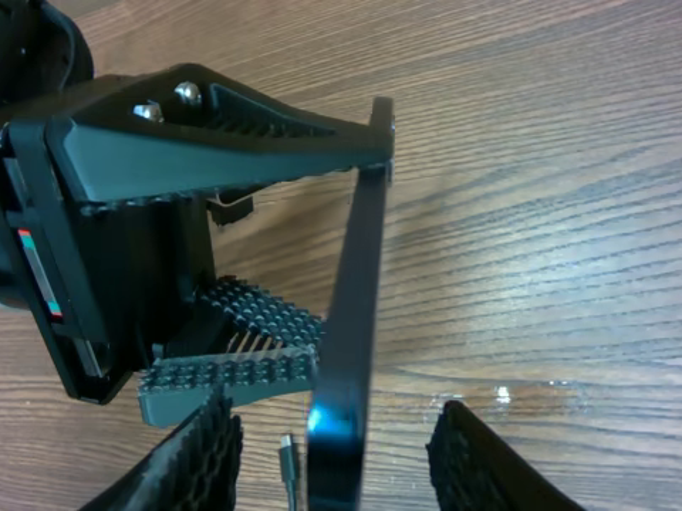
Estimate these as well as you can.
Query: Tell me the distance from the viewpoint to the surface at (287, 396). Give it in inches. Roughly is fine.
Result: 12 in.
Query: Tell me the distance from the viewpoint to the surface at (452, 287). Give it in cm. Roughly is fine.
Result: 28 cm.
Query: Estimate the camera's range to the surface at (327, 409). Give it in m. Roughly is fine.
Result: 0.06 m.
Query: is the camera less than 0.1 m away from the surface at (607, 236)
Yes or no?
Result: No.
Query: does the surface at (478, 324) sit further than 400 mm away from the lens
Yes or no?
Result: No.
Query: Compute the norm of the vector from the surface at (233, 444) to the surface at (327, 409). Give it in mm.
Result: 35 mm.
